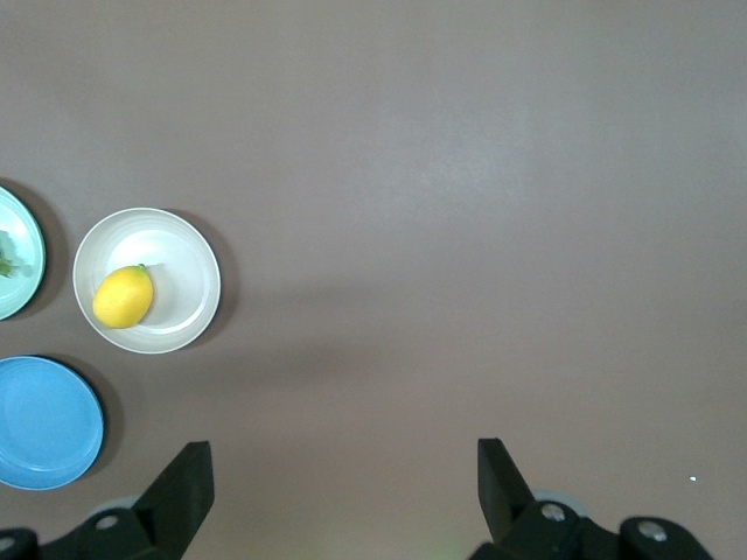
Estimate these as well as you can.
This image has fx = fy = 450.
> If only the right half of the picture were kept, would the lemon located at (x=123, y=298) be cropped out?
Yes.
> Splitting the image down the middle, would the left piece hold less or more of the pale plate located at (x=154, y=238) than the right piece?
More.
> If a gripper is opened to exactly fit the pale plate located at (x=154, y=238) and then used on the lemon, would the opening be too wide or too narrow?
Too wide.
